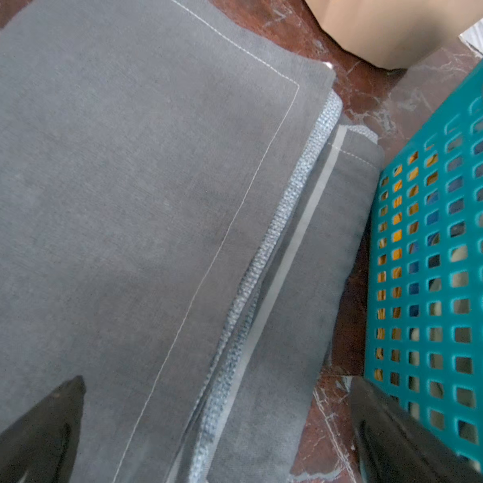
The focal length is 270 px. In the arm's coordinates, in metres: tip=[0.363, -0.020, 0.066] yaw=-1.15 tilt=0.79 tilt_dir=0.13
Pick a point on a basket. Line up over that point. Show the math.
Basket: pixel (456, 272)
Where the gripper would land: (195, 376)
Offset right in the image ≈ 0.100 m
Offset up in the image ≈ 0.040 m
Image right, in the arm's axes = (cos(yaw), sin(yaw)) = (cos(-1.15), sin(-1.15)) = (0.408, -0.913)
Image up, in the arm's axes = (-sin(yaw), cos(yaw)) = (0.913, 0.408)
Move = offset right × image right + offset up × image up = 0.100 × (0.408, -0.913) + 0.040 × (0.913, 0.408) = (0.077, -0.075) m
New position = tip + move = (0.363, -0.020) + (0.077, -0.075) = (0.440, -0.095) m
Distance to move = √(0.077² + (-0.075)²) = 0.107 m
Lined up before the move (within 0.02 m)? 0.107 ≥ 0.02, so no
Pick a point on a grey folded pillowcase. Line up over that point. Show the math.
Grey folded pillowcase: pixel (79, 210)
Where the gripper would land: (195, 376)
Offset right in the image ≈ -0.058 m
Offset up in the image ≈ 0.071 m
Image right, in the arm's axes = (cos(yaw), sin(yaw)) = (cos(-1.15), sin(-1.15)) = (0.408, -0.913)
Image up, in the arm's axes = (-sin(yaw), cos(yaw)) = (0.913, 0.408)
Move = offset right × image right + offset up × image up = -0.058 × (0.408, -0.913) + 0.071 × (0.913, 0.408) = (0.041, 0.082) m
New position = tip + move = (0.363, -0.020) + (0.041, 0.082) = (0.404, 0.062) m
Distance to move = √(0.041² + 0.082²) = 0.092 m
Lined up before the move (within 0.02 m)? 0.092 ≥ 0.02, so no
